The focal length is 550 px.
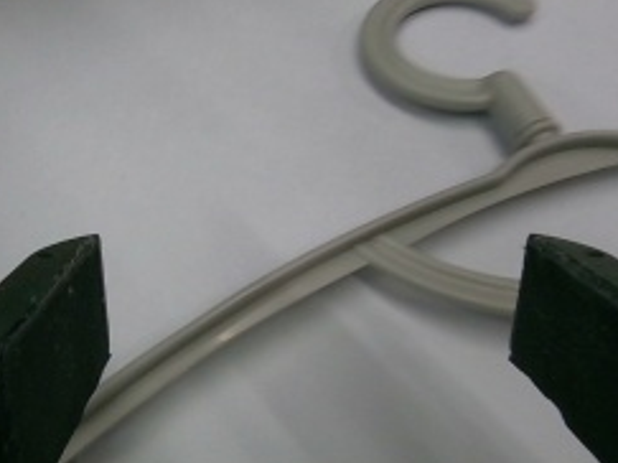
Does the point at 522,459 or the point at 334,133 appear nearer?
the point at 522,459

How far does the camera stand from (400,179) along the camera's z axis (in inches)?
6.44

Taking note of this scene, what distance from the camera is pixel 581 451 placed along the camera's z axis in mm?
126

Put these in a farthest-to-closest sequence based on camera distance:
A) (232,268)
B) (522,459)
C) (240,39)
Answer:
(240,39) > (232,268) > (522,459)

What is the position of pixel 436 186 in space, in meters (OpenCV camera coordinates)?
(0.036, -0.013, 0.162)

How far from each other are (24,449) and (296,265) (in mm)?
88

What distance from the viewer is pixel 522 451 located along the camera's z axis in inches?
4.97

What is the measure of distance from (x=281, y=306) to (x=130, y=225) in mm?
52

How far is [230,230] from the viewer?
0.156m

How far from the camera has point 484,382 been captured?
134 mm

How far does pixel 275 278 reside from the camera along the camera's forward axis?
0.143m

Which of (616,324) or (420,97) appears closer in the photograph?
(616,324)

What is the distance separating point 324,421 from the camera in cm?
12.9

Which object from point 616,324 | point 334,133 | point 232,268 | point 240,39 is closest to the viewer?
point 616,324

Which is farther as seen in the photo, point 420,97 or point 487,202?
point 420,97

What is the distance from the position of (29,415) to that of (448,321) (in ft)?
0.336

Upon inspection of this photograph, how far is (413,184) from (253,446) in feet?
0.277

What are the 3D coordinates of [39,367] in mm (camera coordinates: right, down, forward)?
(-35, 18, 69)

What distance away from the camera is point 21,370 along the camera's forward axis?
0.064 meters

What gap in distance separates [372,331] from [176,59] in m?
0.117

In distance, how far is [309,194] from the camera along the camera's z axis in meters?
0.161

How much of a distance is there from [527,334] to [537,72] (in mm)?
119

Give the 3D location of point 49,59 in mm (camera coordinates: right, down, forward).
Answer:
(-94, -62, 192)
